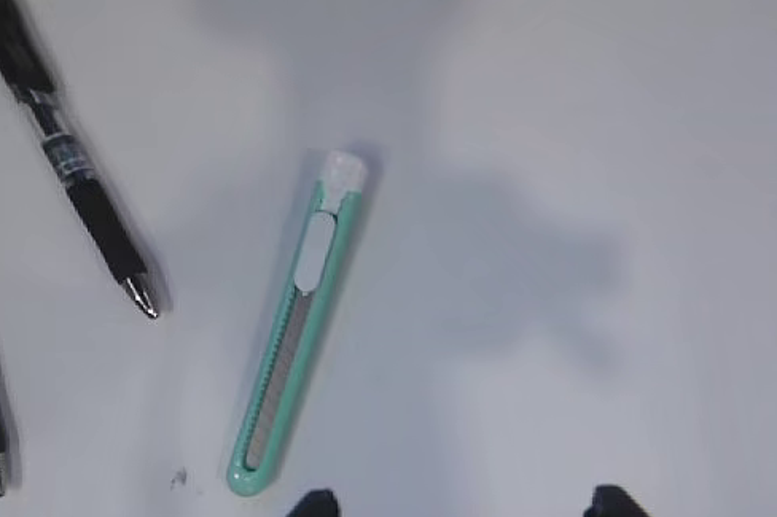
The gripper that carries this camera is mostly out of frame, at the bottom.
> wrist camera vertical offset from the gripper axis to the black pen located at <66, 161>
Target offset 1.7cm up.
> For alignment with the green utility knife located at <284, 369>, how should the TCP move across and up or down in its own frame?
The gripper should go 6.0cm left and 5.0cm down.
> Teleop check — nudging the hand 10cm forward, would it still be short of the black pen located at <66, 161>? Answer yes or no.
yes
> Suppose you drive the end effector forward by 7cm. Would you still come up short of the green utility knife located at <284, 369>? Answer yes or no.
yes
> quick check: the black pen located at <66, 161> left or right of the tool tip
From what I can see, left.
